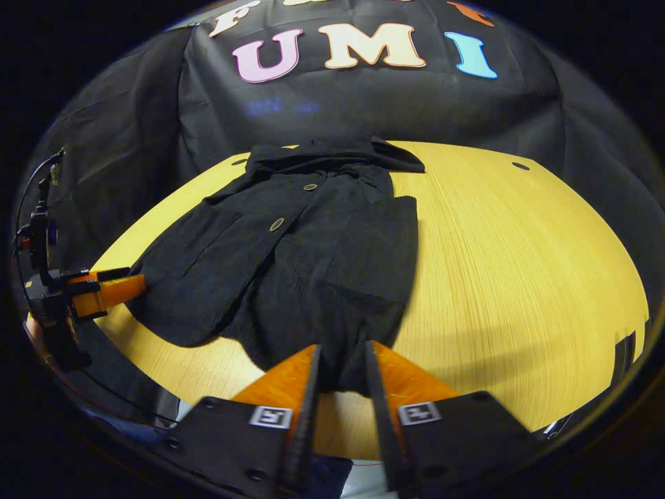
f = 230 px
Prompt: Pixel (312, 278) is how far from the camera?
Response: The distance between the camera and pixel (312, 278) comes out to 18.0 cm.

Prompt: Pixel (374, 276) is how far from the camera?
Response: The distance between the camera and pixel (374, 276) comes out to 17.5 cm.

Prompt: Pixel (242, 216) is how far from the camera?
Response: The distance between the camera and pixel (242, 216) comes out to 30.0 cm.

